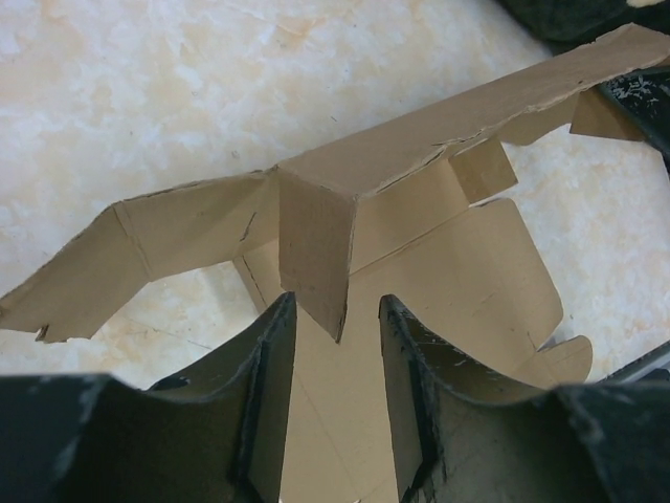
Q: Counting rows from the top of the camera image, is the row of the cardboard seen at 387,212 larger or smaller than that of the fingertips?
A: smaller
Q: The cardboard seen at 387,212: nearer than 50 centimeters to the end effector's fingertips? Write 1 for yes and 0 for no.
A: 1
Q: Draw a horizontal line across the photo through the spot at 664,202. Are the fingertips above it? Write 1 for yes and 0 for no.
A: 0
